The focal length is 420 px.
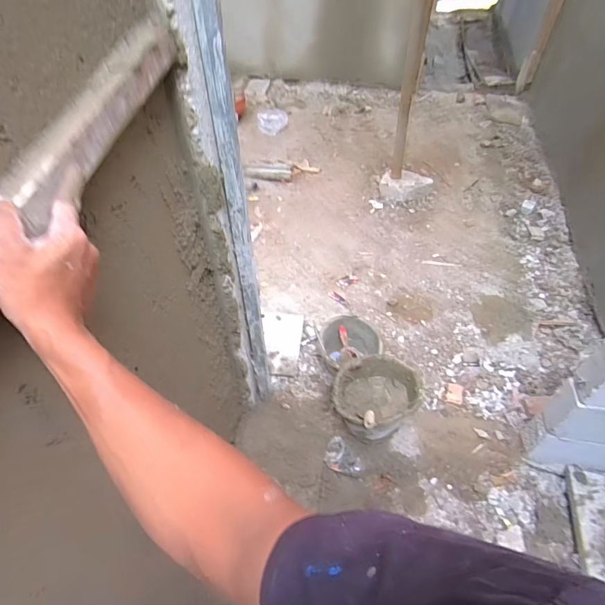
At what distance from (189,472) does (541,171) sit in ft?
8.798

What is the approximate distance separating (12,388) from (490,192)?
242.2 cm

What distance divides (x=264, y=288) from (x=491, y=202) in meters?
1.329

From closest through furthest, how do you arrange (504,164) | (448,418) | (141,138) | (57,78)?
(57,78) < (141,138) < (448,418) < (504,164)

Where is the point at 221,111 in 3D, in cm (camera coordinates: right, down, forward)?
(-14.3, -33.9, 74.5)

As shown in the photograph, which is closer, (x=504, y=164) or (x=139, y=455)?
(x=139, y=455)

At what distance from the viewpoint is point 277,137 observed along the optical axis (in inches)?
104.50

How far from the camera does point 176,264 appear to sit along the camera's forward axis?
77.0 cm

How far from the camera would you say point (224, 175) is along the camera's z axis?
2.768ft

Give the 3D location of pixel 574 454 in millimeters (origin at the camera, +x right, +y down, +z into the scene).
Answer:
(850, 473, 1312)

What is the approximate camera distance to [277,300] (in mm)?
1848

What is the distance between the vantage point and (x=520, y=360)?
5.305 ft

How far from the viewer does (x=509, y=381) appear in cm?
157.7

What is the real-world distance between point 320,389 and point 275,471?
36.2 cm

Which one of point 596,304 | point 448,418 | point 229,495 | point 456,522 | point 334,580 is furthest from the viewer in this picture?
point 596,304

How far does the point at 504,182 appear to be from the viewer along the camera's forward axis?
7.740ft

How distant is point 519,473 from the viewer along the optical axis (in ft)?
4.482

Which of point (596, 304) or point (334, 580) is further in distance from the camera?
point (596, 304)

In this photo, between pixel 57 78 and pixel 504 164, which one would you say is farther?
pixel 504 164

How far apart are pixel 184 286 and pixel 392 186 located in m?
1.742

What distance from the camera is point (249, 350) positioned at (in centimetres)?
129.1

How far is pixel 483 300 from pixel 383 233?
0.590m

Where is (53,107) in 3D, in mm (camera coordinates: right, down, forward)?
(-255, -199, 430)
